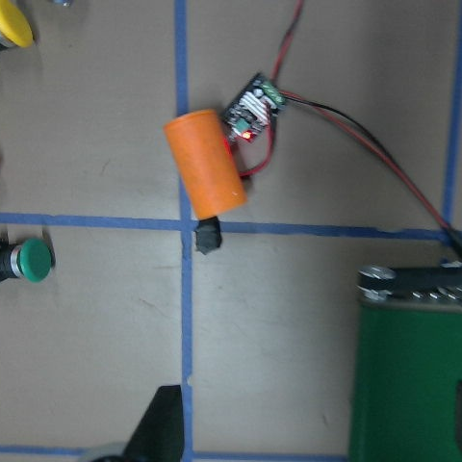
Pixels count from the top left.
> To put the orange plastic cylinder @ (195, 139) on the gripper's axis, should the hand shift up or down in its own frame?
Up
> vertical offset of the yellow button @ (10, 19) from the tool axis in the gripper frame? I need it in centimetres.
20.2 cm up
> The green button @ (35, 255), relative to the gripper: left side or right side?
Left
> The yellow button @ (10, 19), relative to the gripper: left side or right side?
Left
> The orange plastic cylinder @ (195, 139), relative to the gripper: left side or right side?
Left
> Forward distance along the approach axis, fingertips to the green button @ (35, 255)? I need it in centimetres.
About 23.2 cm
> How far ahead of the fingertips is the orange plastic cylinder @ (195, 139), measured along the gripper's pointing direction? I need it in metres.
About 0.207 m
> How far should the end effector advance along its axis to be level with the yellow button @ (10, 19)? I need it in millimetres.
About 210 mm
